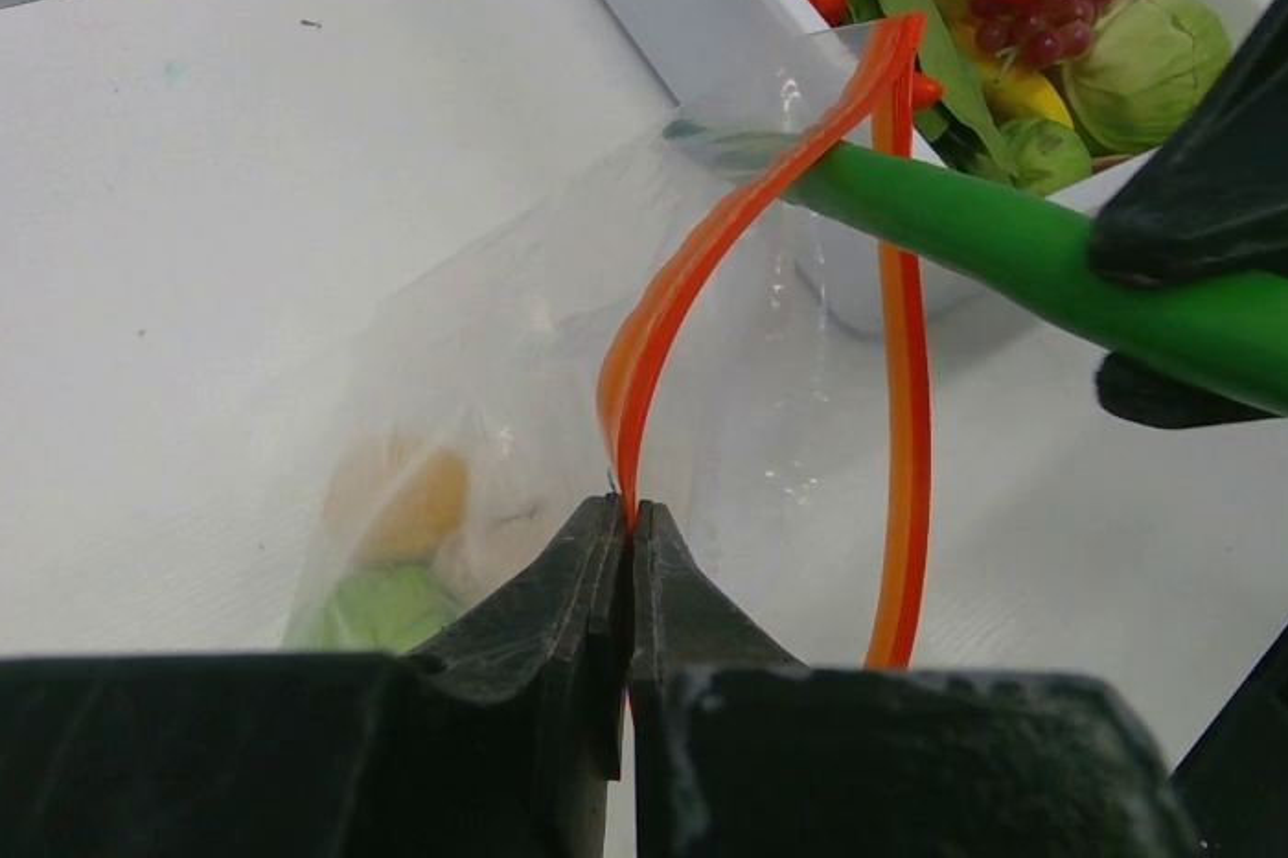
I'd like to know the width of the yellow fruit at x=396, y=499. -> 6.4 centimeters
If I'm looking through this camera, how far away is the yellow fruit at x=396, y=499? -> 37.0 centimeters
